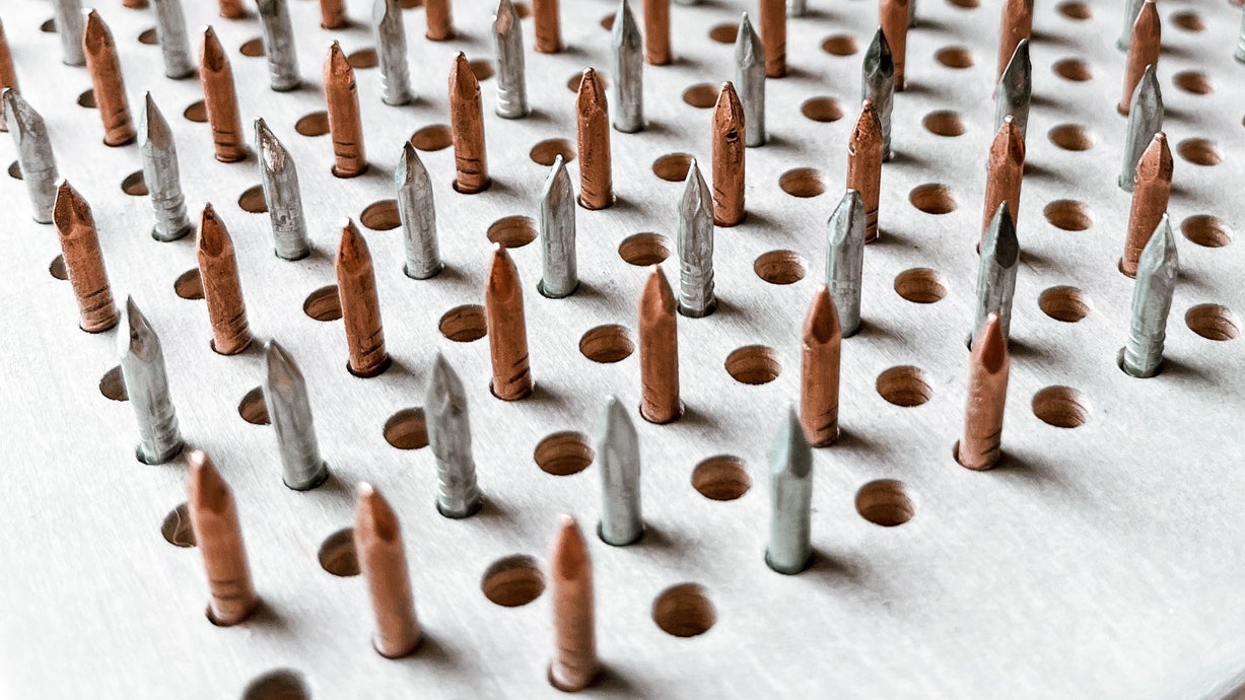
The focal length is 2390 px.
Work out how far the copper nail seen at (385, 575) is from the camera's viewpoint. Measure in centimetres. roughly 15.2 cm
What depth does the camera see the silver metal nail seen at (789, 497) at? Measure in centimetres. roughly 15.7 cm
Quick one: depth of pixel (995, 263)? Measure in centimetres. roughly 17.5 cm
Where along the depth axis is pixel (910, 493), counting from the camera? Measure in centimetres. roughly 16.7 cm
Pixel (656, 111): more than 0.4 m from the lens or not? no
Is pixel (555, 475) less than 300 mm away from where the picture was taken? yes
